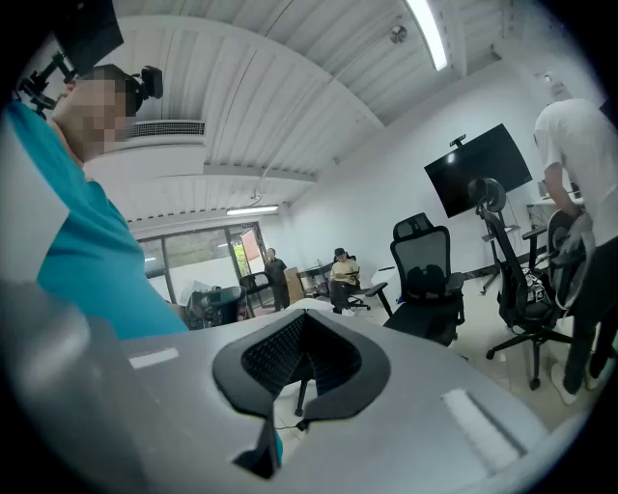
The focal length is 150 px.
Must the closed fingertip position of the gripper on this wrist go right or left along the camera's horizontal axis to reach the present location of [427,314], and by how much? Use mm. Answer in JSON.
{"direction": "right", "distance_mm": 845}

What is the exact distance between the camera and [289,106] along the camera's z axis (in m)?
1.394

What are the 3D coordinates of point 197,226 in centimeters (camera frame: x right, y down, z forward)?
(-266.7, -34.6, 303.7)

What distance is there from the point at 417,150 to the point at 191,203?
4.116 metres

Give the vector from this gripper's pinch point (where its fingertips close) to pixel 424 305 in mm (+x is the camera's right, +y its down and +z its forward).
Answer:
(916, 453, 798)

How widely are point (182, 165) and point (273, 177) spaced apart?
151.8 centimetres

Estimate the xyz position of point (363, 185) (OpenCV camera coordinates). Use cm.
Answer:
(100.7, -99.2, 245.1)

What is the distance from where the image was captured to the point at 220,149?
1.648 metres

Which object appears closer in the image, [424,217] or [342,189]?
[424,217]

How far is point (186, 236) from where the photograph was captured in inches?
116.29

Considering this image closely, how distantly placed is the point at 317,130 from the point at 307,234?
2418 mm

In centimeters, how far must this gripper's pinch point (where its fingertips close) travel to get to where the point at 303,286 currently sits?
397.9

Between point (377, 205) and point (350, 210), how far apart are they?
0.559 metres

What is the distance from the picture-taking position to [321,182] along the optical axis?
3.156m

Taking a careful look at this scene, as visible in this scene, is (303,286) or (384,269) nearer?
(384,269)

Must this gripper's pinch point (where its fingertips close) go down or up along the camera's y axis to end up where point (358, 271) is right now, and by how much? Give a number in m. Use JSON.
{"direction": "down", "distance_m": 0.478}

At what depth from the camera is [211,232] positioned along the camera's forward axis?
3363mm

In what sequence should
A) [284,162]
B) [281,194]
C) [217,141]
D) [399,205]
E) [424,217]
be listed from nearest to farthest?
[424,217], [217,141], [399,205], [284,162], [281,194]

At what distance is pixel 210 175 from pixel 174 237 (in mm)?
2183

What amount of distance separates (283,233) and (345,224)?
200.1 cm

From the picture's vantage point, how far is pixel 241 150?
1827mm

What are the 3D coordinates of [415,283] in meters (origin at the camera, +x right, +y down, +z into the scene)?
(0.889, 0.352, 1.018)

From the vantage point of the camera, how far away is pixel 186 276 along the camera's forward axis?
2724 millimetres

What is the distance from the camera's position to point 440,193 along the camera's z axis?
1.319m

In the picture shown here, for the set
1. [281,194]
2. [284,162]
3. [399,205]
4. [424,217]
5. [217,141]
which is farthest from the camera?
[281,194]

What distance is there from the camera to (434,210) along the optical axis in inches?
65.70

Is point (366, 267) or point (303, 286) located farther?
point (303, 286)
